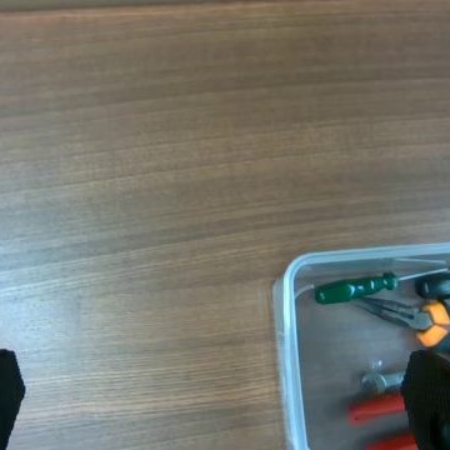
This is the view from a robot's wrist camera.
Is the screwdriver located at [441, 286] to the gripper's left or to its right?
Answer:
right
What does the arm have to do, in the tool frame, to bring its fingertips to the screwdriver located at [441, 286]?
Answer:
right by 19.2 cm, down by 12.5 cm, forward by 21.5 cm
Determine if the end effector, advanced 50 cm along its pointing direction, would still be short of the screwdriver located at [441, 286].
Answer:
no
